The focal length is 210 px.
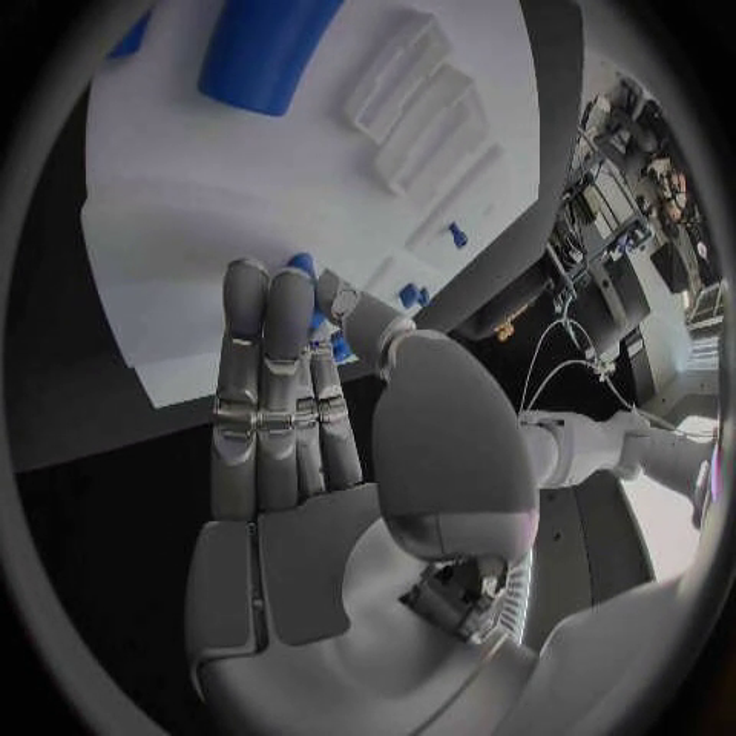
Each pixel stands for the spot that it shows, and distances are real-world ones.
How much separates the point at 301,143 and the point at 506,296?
153.4 centimetres

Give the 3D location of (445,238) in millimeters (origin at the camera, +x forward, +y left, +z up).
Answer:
(188, -87, 108)

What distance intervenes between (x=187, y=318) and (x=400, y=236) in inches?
7.12

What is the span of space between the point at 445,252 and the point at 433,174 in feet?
0.351

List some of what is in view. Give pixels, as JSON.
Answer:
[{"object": "board", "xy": [183, 229]}, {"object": "cylinder", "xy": [269, 54]}]

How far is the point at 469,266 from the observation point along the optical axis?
295mm

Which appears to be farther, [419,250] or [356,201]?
[419,250]

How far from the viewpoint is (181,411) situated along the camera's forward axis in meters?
0.203

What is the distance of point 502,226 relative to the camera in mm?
218

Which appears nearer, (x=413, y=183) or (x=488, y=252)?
(x=413, y=183)

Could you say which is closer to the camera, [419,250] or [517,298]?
[419,250]

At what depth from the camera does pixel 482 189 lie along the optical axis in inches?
5.46

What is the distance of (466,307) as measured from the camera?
1.718ft

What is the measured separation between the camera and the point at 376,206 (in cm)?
12.8

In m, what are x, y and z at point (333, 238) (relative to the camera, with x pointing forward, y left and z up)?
(0.136, 0.021, 0.074)

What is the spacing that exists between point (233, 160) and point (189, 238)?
0.043 m

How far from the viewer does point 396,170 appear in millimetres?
108

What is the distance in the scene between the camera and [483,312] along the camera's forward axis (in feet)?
4.180
